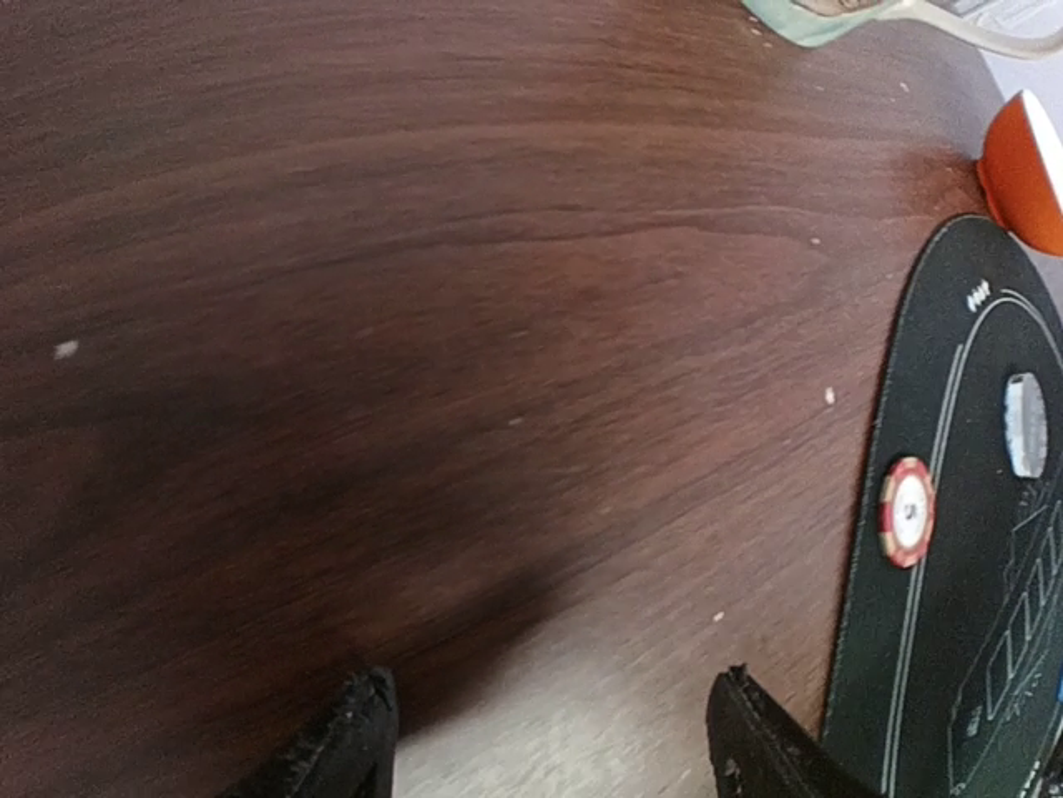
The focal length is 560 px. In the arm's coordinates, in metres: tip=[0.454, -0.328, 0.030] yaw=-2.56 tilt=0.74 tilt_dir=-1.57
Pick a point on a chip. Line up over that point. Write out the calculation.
Chip: at (906, 506)
Where the gripper would land: (514, 674)
Error right in the image ≈ 0.149 m
Error up in the image ≈ 0.031 m
Image right, in the arm's axes = (cos(yaw), sin(yaw)) = (cos(-2.56), sin(-2.56)) = (-0.836, -0.549)
Image up, in the arm's axes = (-sin(yaw), cos(yaw)) = (0.549, -0.836)
Move = error right * image right + error up * image up = 0.149 * (-0.836, -0.549) + 0.031 * (0.549, -0.836) = (-0.108, -0.108) m
Goal = tip + move = (0.454, -0.328) + (-0.108, -0.108) = (0.346, -0.436) m
Length of the move = sqrt((-0.108)^2 + (-0.108)^2) = 0.153 m
Lined up before moving (within 0.02 m)? 0.153 >= 0.02, so no
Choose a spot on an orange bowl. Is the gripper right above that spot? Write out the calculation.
Orange bowl: at (1005, 173)
Where the gripper would land: (514, 674)
Error right in the image ≈ 0.300 m
Error up in the image ≈ 0.220 m
Image right, in the arm's axes = (cos(yaw), sin(yaw)) = (cos(-2.56), sin(-2.56)) = (-0.836, -0.549)
Image up, in the arm's axes = (-sin(yaw), cos(yaw)) = (0.549, -0.836)
Move = error right * image right + error up * image up = 0.300 * (-0.836, -0.549) + 0.220 * (0.549, -0.836) = (-0.130, -0.349) m
Goal = tip + move = (0.454, -0.328) + (-0.130, -0.349) = (0.324, -0.677) m
Length of the move = sqrt((-0.130)^2 + (-0.349)^2) = 0.372 m
Lined up (within 0.02 m)? 0.372 >= 0.02, so no
